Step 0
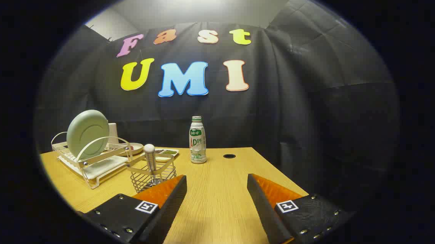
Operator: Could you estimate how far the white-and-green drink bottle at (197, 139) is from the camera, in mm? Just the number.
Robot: 453
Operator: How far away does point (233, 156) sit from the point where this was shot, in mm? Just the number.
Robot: 498
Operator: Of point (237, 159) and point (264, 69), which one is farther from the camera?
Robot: point (264, 69)
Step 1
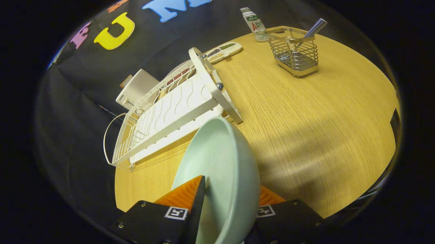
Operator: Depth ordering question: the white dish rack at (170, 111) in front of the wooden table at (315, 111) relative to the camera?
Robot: No
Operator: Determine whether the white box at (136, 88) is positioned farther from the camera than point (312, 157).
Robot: Yes
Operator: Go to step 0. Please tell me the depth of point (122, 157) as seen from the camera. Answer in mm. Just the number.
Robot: 399
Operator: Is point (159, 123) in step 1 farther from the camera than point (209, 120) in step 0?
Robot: No
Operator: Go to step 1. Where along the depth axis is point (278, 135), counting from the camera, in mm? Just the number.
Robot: 164
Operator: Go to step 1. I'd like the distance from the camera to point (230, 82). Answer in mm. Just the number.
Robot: 307
